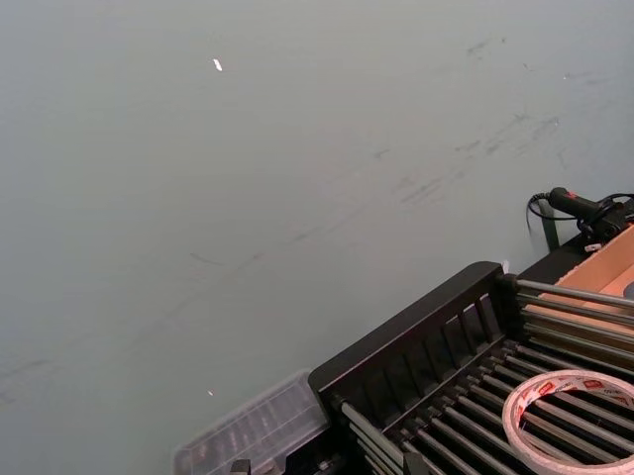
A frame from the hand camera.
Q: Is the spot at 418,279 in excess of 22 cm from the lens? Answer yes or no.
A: yes
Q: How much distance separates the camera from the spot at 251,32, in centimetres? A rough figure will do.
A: It's about 36 cm away.
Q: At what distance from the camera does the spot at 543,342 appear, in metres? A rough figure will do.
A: About 0.41 m.
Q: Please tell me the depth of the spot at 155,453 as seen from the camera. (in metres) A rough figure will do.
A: 0.45 m, roughly.
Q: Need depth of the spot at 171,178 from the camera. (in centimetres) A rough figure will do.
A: Roughly 38 cm from the viewpoint.
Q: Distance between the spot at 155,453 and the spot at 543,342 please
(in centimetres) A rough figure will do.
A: I get 45 cm.
